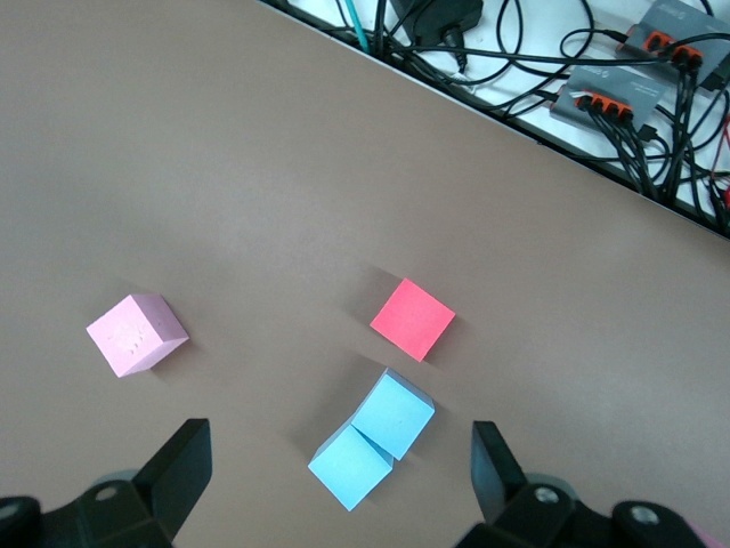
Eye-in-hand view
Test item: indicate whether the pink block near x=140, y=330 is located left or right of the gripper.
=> left
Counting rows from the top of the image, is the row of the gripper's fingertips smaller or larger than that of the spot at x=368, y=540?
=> smaller
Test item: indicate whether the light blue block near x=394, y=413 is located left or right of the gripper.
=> right
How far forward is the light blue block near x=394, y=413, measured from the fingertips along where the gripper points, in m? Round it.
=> 0.26 m
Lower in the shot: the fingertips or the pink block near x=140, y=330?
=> the fingertips
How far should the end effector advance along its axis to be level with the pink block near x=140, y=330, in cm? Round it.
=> 29 cm
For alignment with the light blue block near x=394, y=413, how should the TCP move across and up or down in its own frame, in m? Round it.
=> right: 0.03 m; down: 0.09 m
